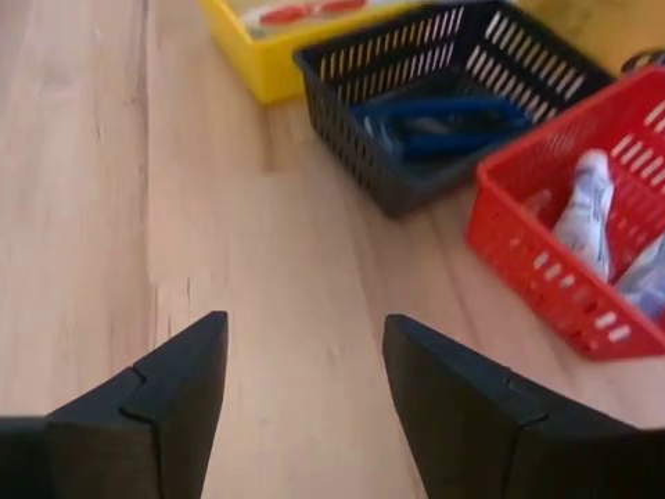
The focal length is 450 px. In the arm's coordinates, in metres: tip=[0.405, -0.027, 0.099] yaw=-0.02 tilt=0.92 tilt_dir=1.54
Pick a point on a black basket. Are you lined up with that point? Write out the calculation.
Black basket: pixel (457, 49)
Spot straight below the gripper: (292, 422)
Gap right in the picture ≈ 0.118 m
Gap up in the picture ≈ 0.246 m
Picture right, in the arm's axes = (cos(yaw), sin(yaw)) = (cos(-0.02), sin(-0.02)) = (1.000, -0.020)
Picture up, in the arm's axes = (-sin(yaw), cos(yaw)) = (0.020, 1.000)
Move = gap right × picture right + gap up × picture up = 0.118 × (1.000, -0.020) + 0.246 × (0.020, 1.000) = (0.123, 0.244) m
Goal = tip + move = (0.405, -0.027) + (0.123, 0.244) = (0.528, 0.217) m
Distance to move = √(0.123² + 0.244²) = 0.273 m
Lined up (within 0.02 m)? 0.273 ≥ 0.02, so no
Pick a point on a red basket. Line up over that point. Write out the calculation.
Red basket: pixel (651, 119)
Spot straight below the gripper: (292, 422)
Gap right in the picture ≈ 0.213 m
Gap up in the picture ≈ 0.166 m
Picture right, in the arm's axes = (cos(yaw), sin(yaw)) = (cos(-0.02), sin(-0.02)) = (1.000, -0.020)
Picture up, in the arm's axes = (-sin(yaw), cos(yaw)) = (0.020, 1.000)
Move = gap right × picture right + gap up × picture up = 0.213 × (1.000, -0.020) + 0.166 × (0.020, 1.000) = (0.216, 0.162) m
Goal = tip + move = (0.405, -0.027) + (0.216, 0.162) = (0.621, 0.135) m
Distance to move = √(0.216² + 0.162²) = 0.270 m
Lined up to begin with (within 0.02 m)? 0.270 ≥ 0.02, so no
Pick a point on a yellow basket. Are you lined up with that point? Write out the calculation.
Yellow basket: pixel (259, 57)
Spot straight below the gripper: (292, 422)
Gap right in the picture ≈ -0.020 m
Gap up in the picture ≈ 0.197 m
Picture right, in the arm's axes = (cos(yaw), sin(yaw)) = (cos(-0.02), sin(-0.02)) = (1.000, -0.020)
Picture up, in the arm's axes = (-sin(yaw), cos(yaw)) = (0.020, 1.000)
Move = gap right × picture right + gap up × picture up = -0.020 × (1.000, -0.020) + 0.197 × (0.020, 1.000) = (-0.016, 0.197) m
Goal = tip + move = (0.405, -0.027) + (-0.016, 0.197) = (0.389, 0.170) m
Distance to move = √((-0.016)² + 0.197²) = 0.198 m
Lined up (within 0.02 m)? 0.198 ≥ 0.02, so no
